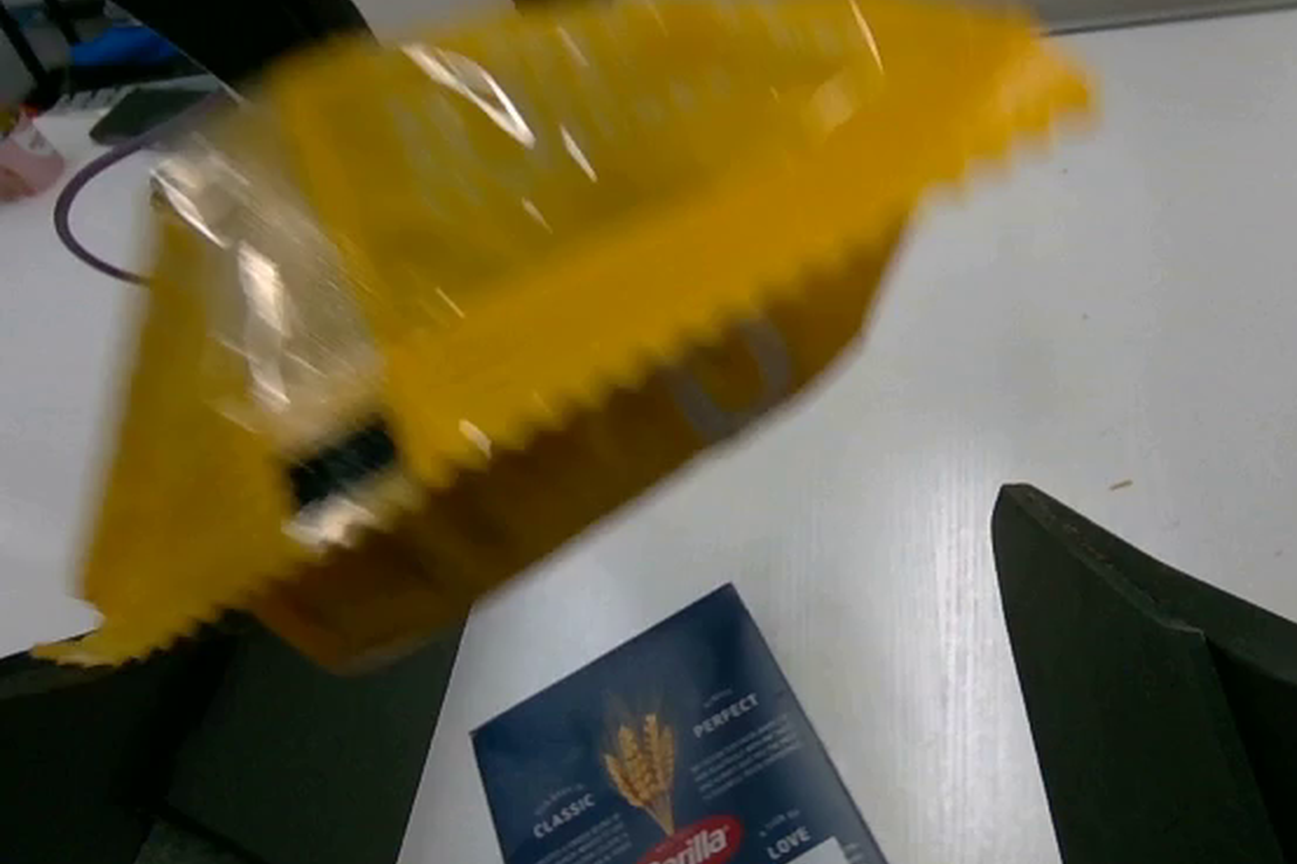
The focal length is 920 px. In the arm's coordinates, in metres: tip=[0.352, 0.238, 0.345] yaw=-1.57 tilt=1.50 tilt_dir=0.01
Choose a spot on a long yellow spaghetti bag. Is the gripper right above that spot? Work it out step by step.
Long yellow spaghetti bag: pixel (492, 265)
Going straight down, the gripper lands at: (863, 820)
Offset right in the image ≈ 0.000 m
Offset up in the image ≈ -0.027 m, after correcting for the viewing angle (in raw pixels, the point is above the landing spot)
Image right, in the arm's axes = (cos(yaw), sin(yaw)) = (cos(-1.57), sin(-1.57)) = (0.001, -1.000)
Image up, in the arm's axes = (-sin(yaw), cos(yaw)) = (1.000, 0.001)
Move = offset right × image right + offset up × image up = 0.000 × (0.001, -1.000) + (-0.027) × (1.000, 0.001) = (-0.027, 0.000) m
Target = tip + move = (0.352, 0.238) + (-0.027, 0.000) = (0.325, 0.238) m
Distance to move = √((-0.027)² + 0.000²) = 0.027 m
Lined up (within 0.02 m)? 0.027 ≥ 0.02, so no
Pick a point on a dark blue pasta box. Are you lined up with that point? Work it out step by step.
Dark blue pasta box: pixel (673, 808)
Going straight down, the gripper lands at: (863, 820)
Offset right in the image ≈ -0.078 m
Offset up in the image ≈ 0.007 m
Image right, in the arm's axes = (cos(yaw), sin(yaw)) = (cos(-1.57), sin(-1.57)) = (0.001, -1.000)
Image up, in the arm's axes = (-sin(yaw), cos(yaw)) = (1.000, 0.001)
Move = offset right × image right + offset up × image up = -0.078 × (0.001, -1.000) + 0.007 × (1.000, 0.001) = (0.007, 0.078) m
Target = tip + move = (0.352, 0.238) + (0.007, 0.078) = (0.359, 0.316) m
Distance to move = √(0.007² + 0.078²) = 0.078 m
Lined up (within 0.02 m)? 0.078 ≥ 0.02, so no
